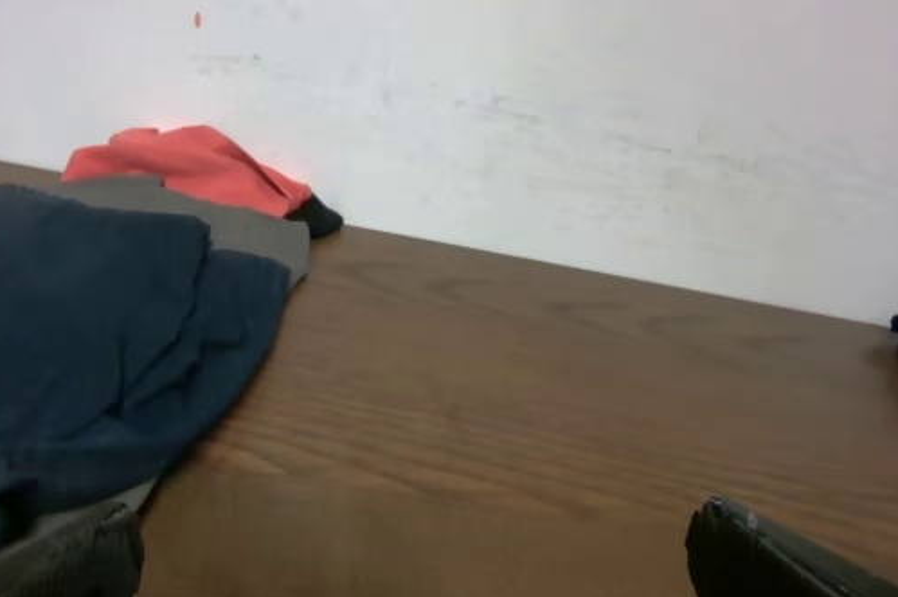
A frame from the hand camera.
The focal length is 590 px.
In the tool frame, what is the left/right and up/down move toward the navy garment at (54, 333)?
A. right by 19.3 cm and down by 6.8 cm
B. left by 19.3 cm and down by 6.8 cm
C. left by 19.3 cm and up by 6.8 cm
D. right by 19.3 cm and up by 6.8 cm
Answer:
B
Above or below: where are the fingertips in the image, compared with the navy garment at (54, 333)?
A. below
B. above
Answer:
A
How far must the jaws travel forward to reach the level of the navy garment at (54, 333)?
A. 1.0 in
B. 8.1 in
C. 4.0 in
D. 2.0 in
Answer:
B
